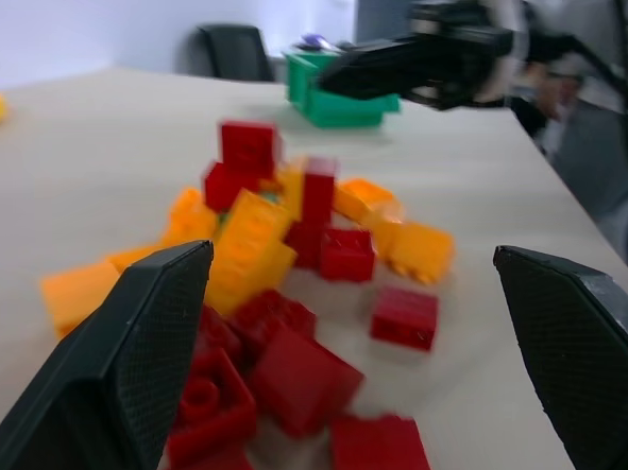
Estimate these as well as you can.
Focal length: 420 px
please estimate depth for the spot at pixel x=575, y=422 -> 7.1 centimeters
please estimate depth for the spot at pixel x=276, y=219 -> 23.1 centimeters
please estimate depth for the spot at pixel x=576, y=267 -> 7.7 centimeters
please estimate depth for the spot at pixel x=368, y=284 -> 26.6 centimeters
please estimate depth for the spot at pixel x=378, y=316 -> 21.7 centimeters
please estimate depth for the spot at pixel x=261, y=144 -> 25.5 centimeters
